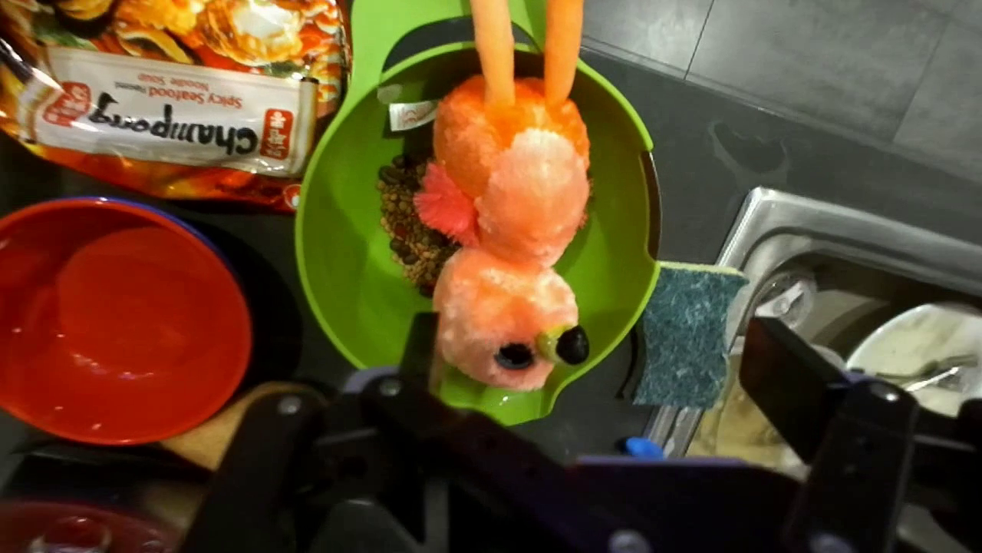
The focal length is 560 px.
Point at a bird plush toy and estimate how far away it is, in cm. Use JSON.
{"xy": [506, 185], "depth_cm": 25.0}
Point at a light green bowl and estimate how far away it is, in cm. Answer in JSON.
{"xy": [366, 302], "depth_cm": 33.2}
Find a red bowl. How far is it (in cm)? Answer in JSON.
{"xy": [127, 327], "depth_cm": 33.2}
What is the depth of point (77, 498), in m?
0.31
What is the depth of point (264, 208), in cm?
31.6
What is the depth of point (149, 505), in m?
0.32
